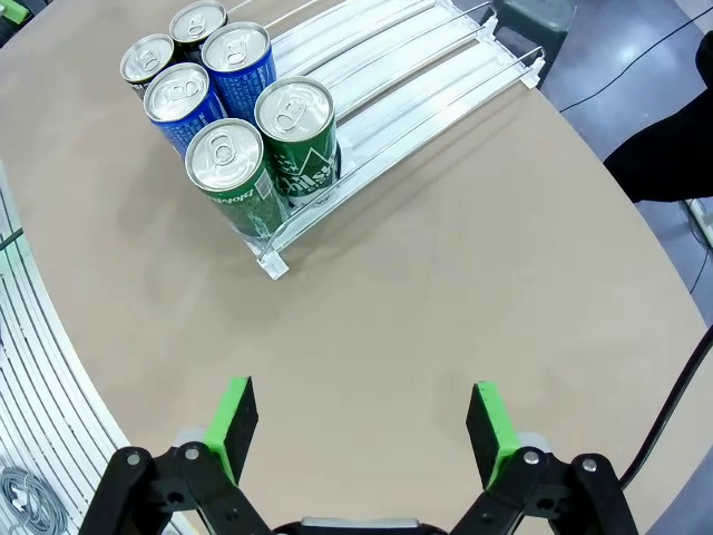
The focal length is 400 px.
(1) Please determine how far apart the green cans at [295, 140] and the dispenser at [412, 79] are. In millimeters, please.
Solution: Approximately 231 millimeters.
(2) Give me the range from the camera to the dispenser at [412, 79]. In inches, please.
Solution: Approximately 15.8 inches.
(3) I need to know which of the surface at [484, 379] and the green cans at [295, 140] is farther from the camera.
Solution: The surface at [484, 379].
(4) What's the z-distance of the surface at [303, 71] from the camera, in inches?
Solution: Approximately 15.7 inches.
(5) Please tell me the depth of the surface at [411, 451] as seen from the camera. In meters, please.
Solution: Approximately 0.345 meters.
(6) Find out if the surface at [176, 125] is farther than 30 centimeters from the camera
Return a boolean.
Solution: False
